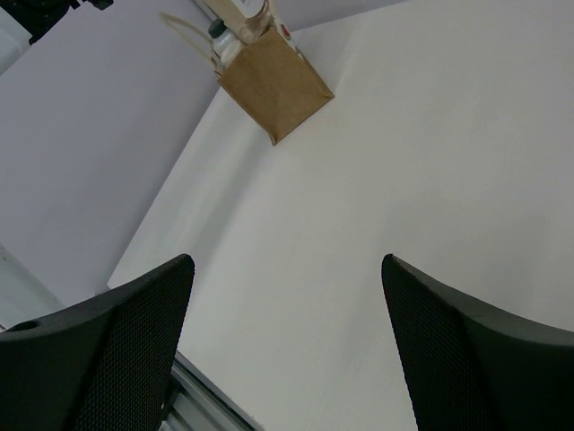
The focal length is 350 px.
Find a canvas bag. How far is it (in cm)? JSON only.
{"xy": [272, 81], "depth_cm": 57.3}
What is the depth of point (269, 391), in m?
0.425
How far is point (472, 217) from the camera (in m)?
0.371
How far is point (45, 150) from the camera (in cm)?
68.5
